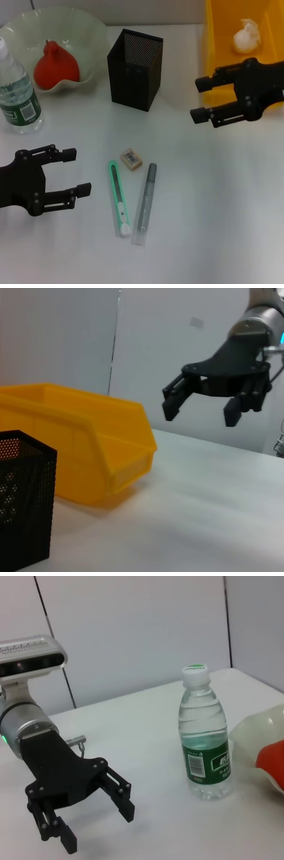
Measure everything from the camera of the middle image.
**Question:** which of the point at (6, 388) and the pen holder at (2, 495) does the camera see from farther away
**Answer:** point at (6, 388)

**Question:** which of the bin at (67, 442) and the point at (176, 424) does the camera see from farther away
**Answer:** point at (176, 424)

**Question:** which of the point at (72, 389) and the point at (35, 523) does the camera see from farther away
**Answer:** point at (72, 389)

**Question:** which of the point at (138, 389) and the point at (257, 522) does the camera see from farther away
**Answer:** point at (138, 389)

**Question:** Find out if the point at (159, 334) is farther than 1000 mm from the camera
Yes or no?
**Answer:** no

